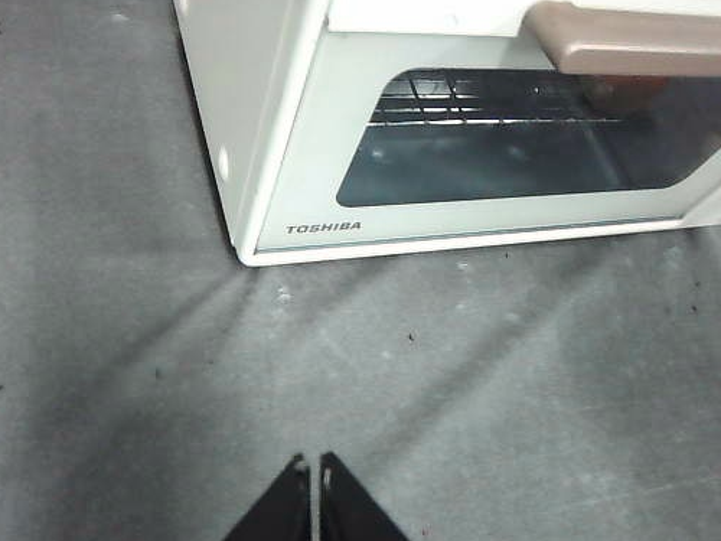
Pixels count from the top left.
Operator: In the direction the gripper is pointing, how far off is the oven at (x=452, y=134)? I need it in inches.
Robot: Approximately 13.3 inches.
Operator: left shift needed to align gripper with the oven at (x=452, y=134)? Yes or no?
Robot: No.
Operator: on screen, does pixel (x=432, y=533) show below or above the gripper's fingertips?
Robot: Below.
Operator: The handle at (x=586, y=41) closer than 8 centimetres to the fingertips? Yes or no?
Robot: No.
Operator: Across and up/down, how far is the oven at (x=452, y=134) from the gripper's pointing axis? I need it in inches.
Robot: Right: 3.6 inches / up: 1.3 inches.
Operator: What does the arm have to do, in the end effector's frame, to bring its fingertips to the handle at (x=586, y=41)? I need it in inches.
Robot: Right: 3.6 inches / up: 3.2 inches / forward: 5.0 inches.
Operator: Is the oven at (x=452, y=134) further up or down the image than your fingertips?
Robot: Up.
